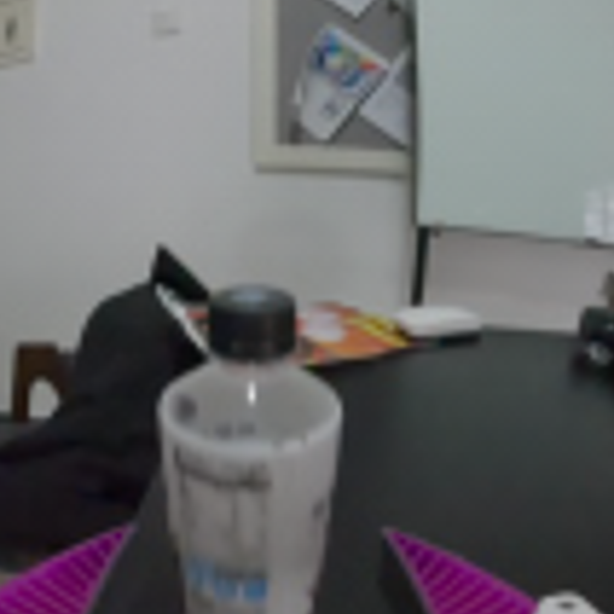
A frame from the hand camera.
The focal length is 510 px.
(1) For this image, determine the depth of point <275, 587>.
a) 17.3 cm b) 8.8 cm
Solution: a
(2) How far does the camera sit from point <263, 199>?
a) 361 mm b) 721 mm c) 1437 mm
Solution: c
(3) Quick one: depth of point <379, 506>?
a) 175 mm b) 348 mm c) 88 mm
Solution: b
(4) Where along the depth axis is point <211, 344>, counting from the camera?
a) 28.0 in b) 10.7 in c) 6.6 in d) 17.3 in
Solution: c
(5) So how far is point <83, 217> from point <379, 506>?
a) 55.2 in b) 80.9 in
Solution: a
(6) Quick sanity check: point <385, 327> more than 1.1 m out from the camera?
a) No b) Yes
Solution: a
